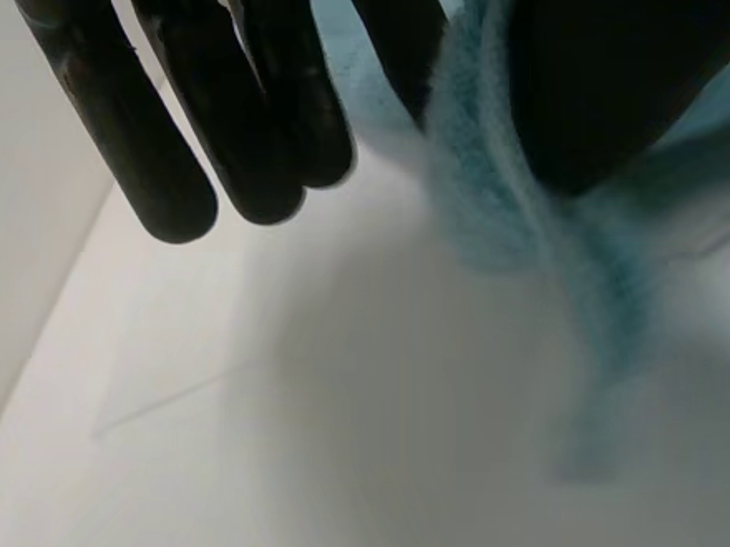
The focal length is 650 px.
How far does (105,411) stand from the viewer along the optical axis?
226 mm

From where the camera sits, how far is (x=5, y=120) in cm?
35.8

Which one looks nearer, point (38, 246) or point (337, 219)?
point (337, 219)

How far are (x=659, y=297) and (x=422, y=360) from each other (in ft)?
0.187

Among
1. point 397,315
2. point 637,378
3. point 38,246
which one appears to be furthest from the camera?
point 38,246

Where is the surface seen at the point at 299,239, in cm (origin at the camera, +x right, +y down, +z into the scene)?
(-2.4, -1.3, 24.1)

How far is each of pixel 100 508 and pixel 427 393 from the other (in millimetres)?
104

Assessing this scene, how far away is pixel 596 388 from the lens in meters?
0.135

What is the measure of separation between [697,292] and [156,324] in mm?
190

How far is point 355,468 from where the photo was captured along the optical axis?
0.152m

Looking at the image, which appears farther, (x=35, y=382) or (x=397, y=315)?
(x=35, y=382)

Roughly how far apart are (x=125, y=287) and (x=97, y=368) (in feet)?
0.170

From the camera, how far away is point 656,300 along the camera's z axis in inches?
5.49

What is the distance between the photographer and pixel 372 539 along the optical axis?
0.138 meters

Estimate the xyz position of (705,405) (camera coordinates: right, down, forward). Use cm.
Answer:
(6.3, 2.4, 12.2)

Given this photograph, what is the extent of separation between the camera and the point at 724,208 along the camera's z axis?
0.147 metres

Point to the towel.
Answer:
[500,159]

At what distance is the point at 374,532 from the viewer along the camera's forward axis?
0.139 metres
